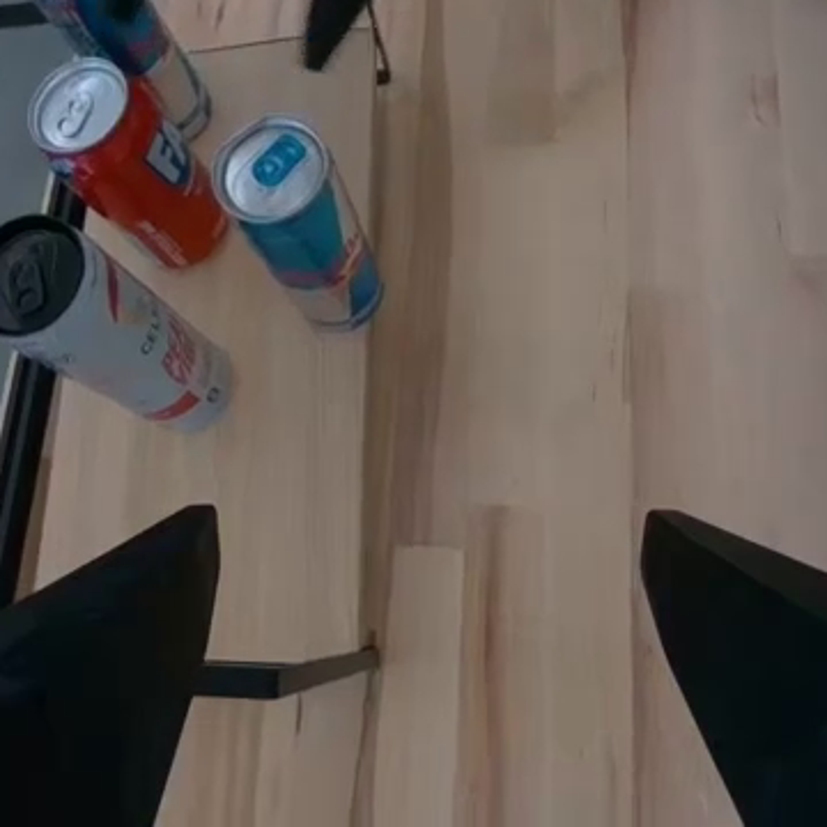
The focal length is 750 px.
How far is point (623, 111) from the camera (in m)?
0.489
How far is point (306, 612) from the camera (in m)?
0.398
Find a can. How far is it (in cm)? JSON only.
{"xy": [58, 299], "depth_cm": 30.0}
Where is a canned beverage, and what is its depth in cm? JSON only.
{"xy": [104, 134], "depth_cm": 35.8}
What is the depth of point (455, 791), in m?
0.402
